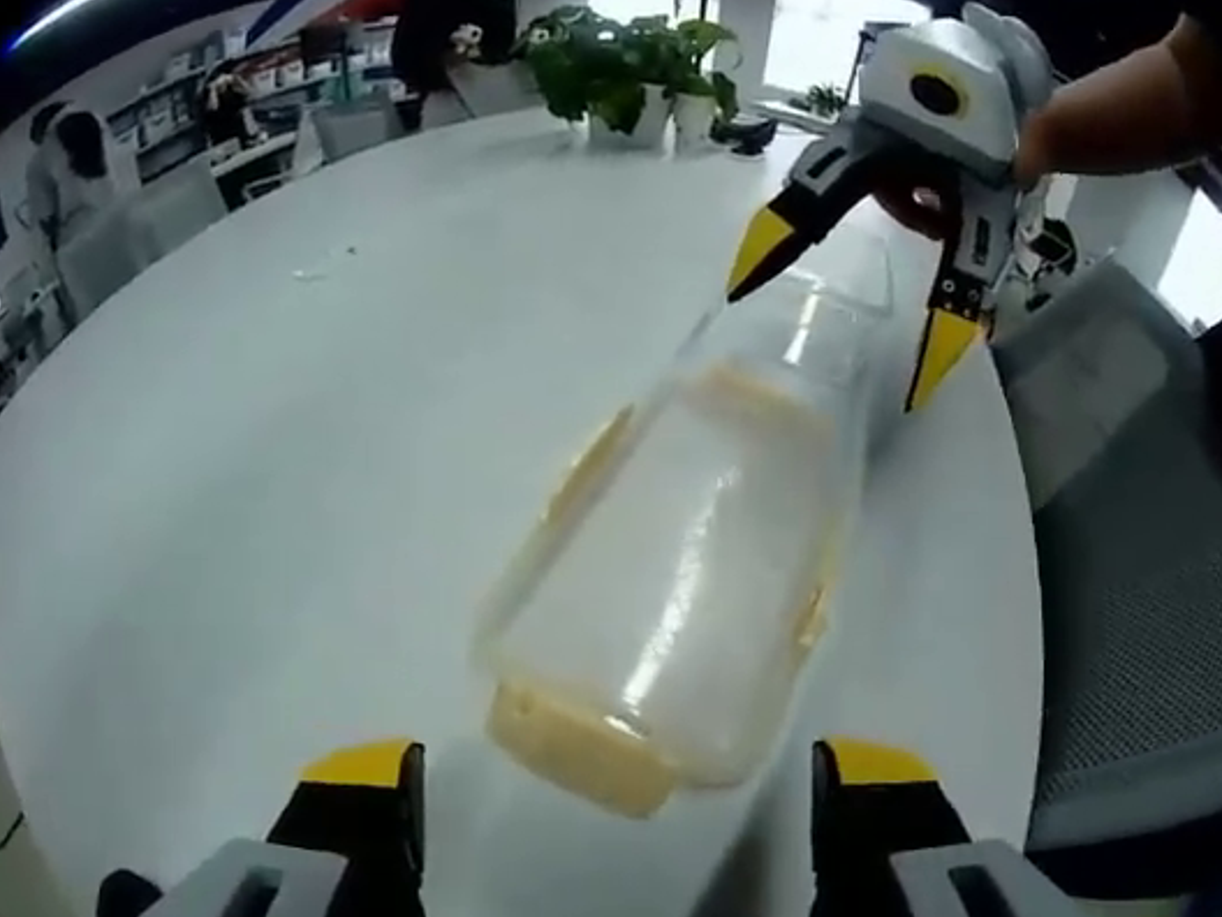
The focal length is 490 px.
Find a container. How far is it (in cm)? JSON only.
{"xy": [651, 621], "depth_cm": 17.6}
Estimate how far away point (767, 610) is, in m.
0.182
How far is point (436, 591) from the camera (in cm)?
17.5
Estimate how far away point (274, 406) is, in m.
0.230
